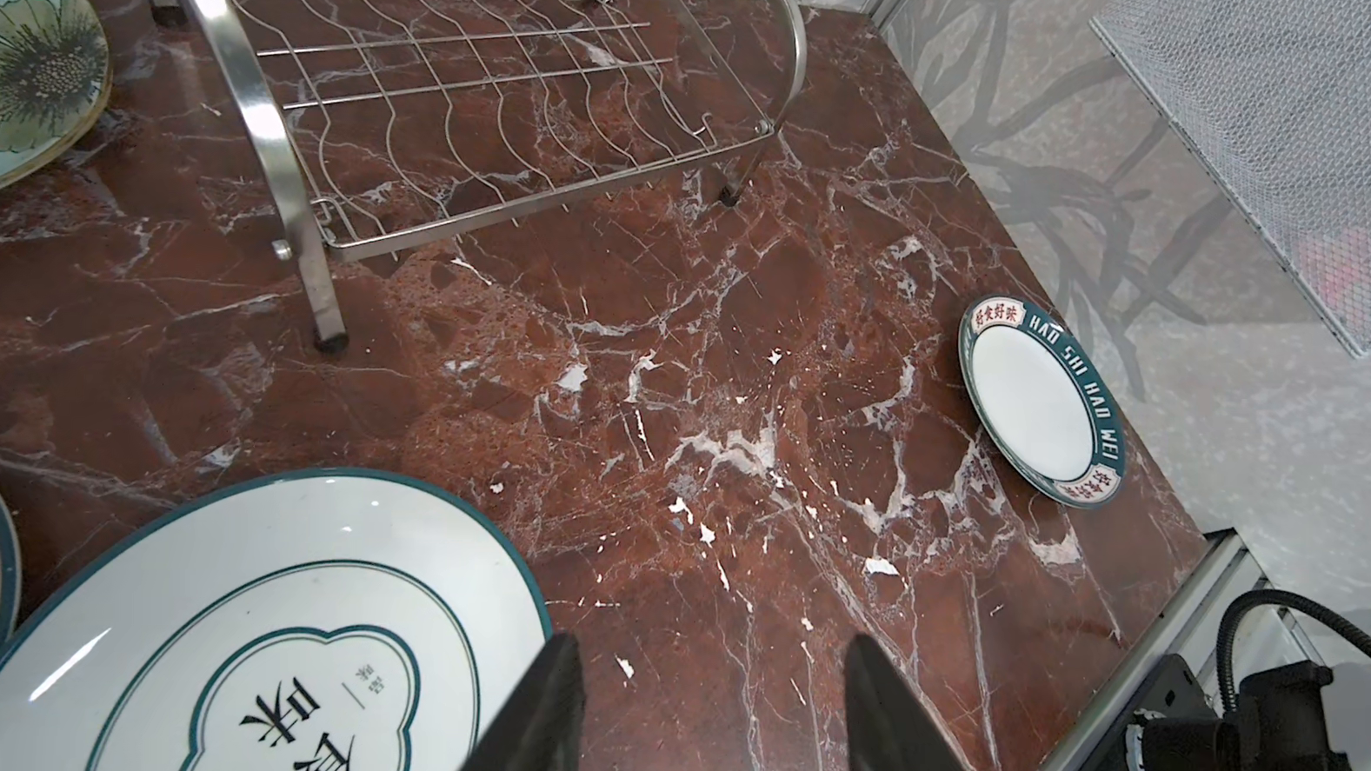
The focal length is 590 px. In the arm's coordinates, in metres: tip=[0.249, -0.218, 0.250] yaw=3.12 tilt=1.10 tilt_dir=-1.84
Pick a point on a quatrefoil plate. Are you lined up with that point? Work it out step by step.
Quatrefoil plate: at (205, 676)
Where the gripper would land, going straight down: (493, 723)
Gap right in the image ≈ -0.116 m
Gap up in the image ≈ 0.014 m
Image right, in the arm's axes = (cos(yaw), sin(yaw)) = (cos(3.12), sin(3.12)) = (-1.000, 0.022)
Image up, in the arm's axes = (-sin(yaw), cos(yaw)) = (-0.022, -1.000)
Move = gap right * image right + gap up * image up = -0.116 * (-1.000, 0.022) + 0.014 * (-0.022, -1.000) = (0.116, -0.017) m
Target = tip + move = (0.249, -0.218) + (0.116, -0.017) = (0.365, -0.235) m
Distance to move = sqrt(0.116^2 + (-0.017)^2) = 0.117 m
Lined up (within 0.02 m)? 0.117 >= 0.02, so no
